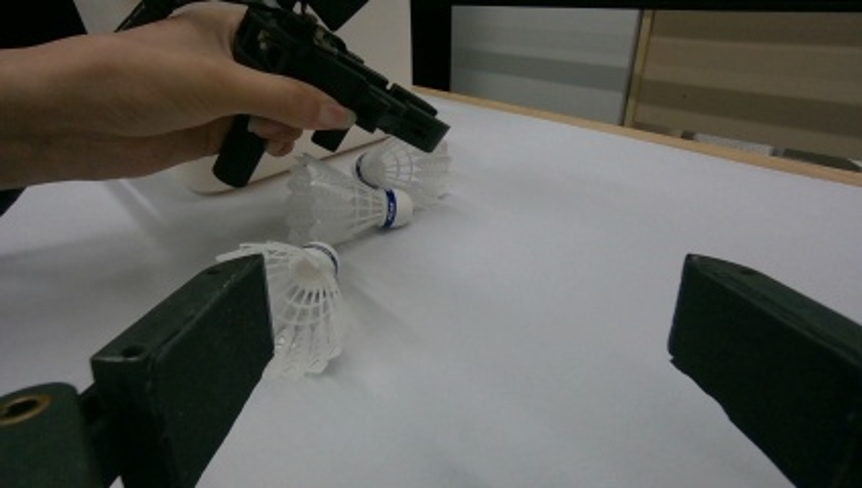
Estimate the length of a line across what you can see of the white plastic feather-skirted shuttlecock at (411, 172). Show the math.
Actual size ~ 7.3 cm
Edges: (354, 170), (447, 174)
Size in pixels = sqrt((447 - 354)**2 + (174 - 170)**2) = 93 px
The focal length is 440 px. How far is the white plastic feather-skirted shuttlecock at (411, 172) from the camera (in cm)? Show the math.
Depth = focal length * actual size / size in pixels = 440 * 7.3 / 93 = 34.5 cm
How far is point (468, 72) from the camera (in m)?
1.755
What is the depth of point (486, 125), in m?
0.494
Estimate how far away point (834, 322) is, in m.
0.068
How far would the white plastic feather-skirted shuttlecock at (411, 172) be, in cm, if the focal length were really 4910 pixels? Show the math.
Depth = focal length * actual size / size in pixels = 4910 * 7.3 / 93 = 385.4 cm
